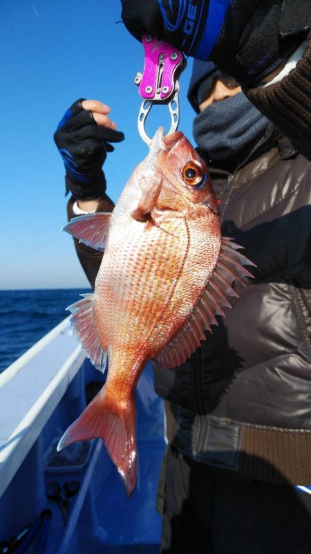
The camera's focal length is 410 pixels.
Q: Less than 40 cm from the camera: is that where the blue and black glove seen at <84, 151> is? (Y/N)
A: N
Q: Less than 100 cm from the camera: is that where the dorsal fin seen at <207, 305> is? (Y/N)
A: Y
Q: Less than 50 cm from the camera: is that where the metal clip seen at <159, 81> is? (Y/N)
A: Y
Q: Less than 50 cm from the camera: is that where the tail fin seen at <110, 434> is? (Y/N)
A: Y
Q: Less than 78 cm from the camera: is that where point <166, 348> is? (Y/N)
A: Y
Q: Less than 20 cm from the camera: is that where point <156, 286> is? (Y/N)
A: N
